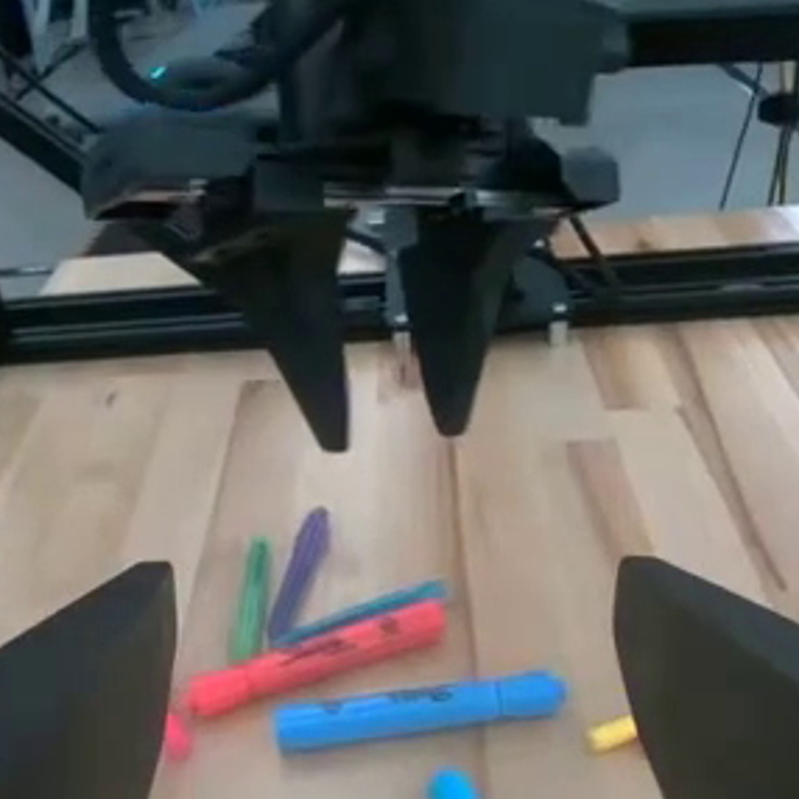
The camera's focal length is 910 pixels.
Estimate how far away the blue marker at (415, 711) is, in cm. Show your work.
True span: about 11.9 cm
Edge pixels: (278, 730), (566, 691)
Apparent span = sqrt((566 - 278)^2 + (730 - 691)^2) = 291 px
Depth = focal length * true span / apparent span = 910 * 11.9 / 291 = 37.2 cm
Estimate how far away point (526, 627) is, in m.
0.417
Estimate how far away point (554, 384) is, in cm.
57.7
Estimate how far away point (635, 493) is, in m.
0.484
